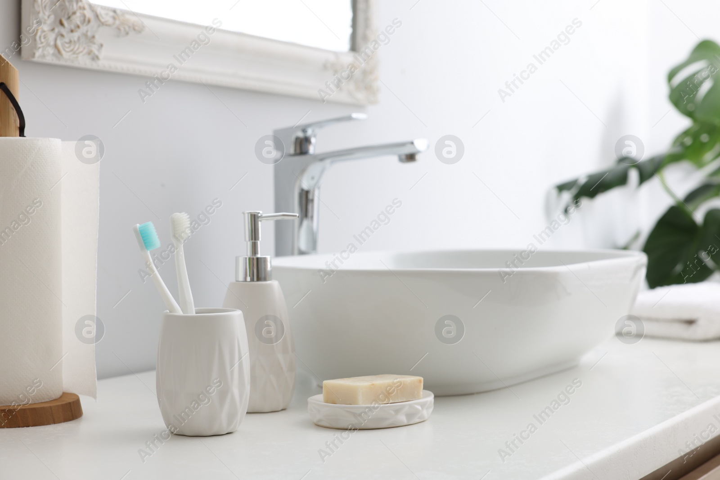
The vector from the textured ceramic cup seen at (203,371) to the ceramic soap dish seen at (369,413) has a length of 6 in.
Seen from the camera, the dispenser nozzle lies at a depth of 38 in.
In this image, the depth of the ceramic soap dish is roughly 35 in.
Between pixel (202,282) and the toothbrush with white bristles seen at (180,260), the one more in the foreground is the toothbrush with white bristles seen at (180,260).
As the crow flies, the toothbrush with blue bristles seen at (146,248) to the dispenser nozzle seen at (254,256) is 5 in.
